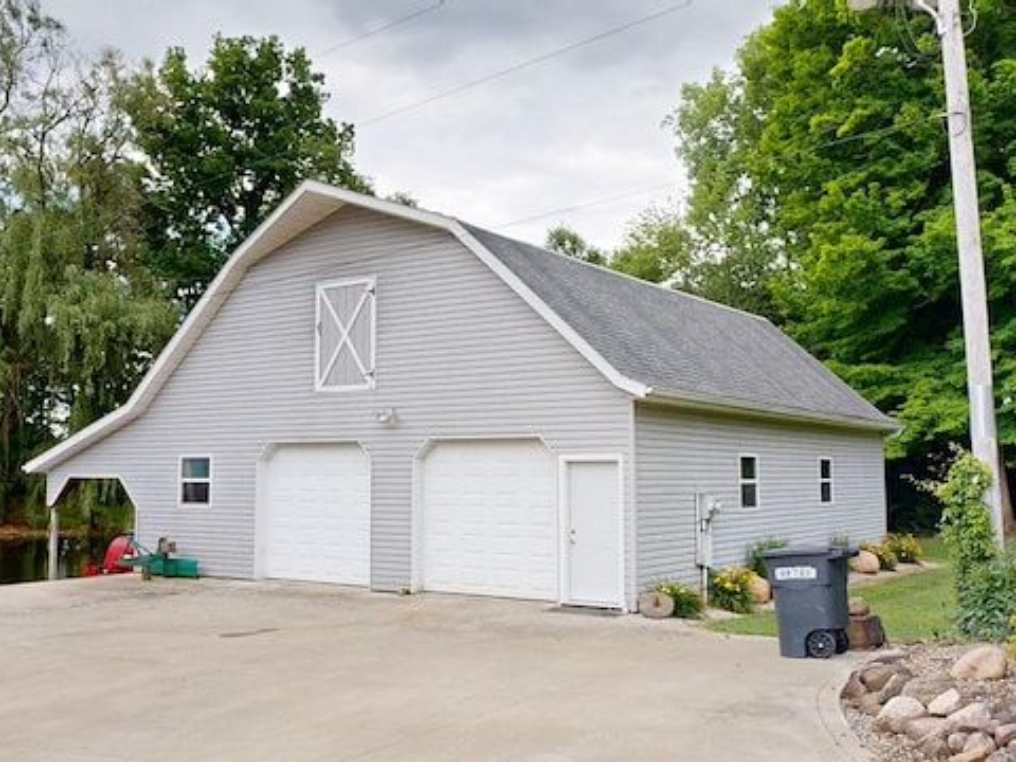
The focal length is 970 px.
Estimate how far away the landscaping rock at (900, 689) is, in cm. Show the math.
Opposite edges: (882, 689), (922, 686)
True size ≈ 27.4 cm
Apparent size = √((922 - 882)² + (689 - 686)²) = 40 px
Distance = focal length · true size / apparent size = 970 · 27.4 / 40 = 664.5 cm
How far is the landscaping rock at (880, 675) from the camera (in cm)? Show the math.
Opposite edges: (866, 690), (904, 668)
True size ≈ 31.3 cm
Apparent size = √((904 - 866)² + (690 - 668)²) = 44 px
Distance = focal length · true size / apparent size = 970 · 31.3 / 44 = 690.0 cm
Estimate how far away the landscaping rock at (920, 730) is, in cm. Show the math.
Opposite edges: (902, 732), (946, 721)
True size ≈ 26.5 cm
Apparent size = √((946 - 902)² + (732 - 721)²) = 45 px
Distance = focal length · true size / apparent size = 970 · 26.5 / 45 = 571.2 cm
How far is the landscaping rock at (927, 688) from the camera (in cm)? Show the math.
Opposite edges: (901, 695), (953, 681)
True size ≈ 35.2 cm
Apparent size = √((953 - 901)² + (695 - 681)²) = 54 px
Distance = focal length · true size / apparent size = 970 · 35.2 / 54 = 632.3 cm
